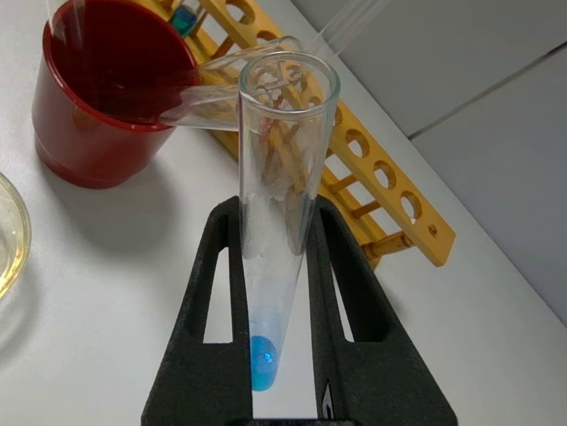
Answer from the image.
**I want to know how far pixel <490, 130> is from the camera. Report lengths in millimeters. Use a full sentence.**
The distance between the lens and pixel <490, 130> is 470 mm.

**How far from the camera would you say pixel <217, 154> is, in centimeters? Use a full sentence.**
The estimated depth of pixel <217, 154> from the camera is 34.4 cm.

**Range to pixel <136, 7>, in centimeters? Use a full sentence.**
Looking through the camera, pixel <136, 7> is about 23.1 cm away.

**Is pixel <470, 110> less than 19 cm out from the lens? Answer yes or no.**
no

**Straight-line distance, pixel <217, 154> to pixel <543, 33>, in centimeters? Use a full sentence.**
The distance of pixel <217, 154> from pixel <543, 33> is about 30.0 cm.

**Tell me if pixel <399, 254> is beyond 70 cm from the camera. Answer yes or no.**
no

